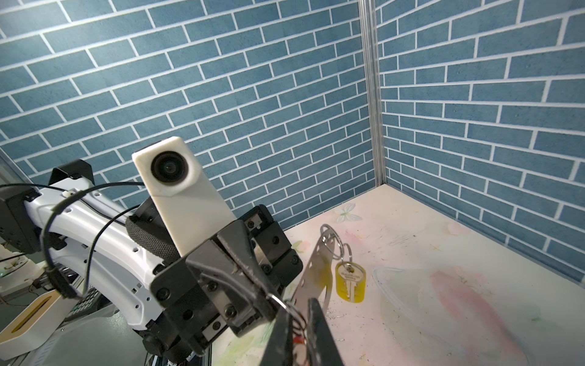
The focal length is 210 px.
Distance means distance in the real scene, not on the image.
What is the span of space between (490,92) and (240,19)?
60.6cm

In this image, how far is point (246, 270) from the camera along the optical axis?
109 millimetres

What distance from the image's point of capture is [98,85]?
0.49 m

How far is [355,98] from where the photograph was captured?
728mm

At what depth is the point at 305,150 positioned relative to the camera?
0.73 metres

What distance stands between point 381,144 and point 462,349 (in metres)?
0.62

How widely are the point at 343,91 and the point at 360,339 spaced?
2.169 ft

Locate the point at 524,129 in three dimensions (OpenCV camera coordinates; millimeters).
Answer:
(439, -113, 400)

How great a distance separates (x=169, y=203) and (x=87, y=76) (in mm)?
599

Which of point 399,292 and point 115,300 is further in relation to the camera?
point 399,292

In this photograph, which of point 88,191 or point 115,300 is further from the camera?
point 115,300

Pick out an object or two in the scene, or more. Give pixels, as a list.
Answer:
- yellow-tagged key (349, 281)
- red-tagged key (297, 340)

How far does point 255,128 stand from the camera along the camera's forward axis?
649 millimetres

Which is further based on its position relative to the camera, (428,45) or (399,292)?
(428,45)

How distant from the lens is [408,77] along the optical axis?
595mm

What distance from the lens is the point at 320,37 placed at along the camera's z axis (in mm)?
620

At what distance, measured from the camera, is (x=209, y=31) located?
1.729ft

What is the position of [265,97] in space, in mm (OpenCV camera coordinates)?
(-98, -268, 627)
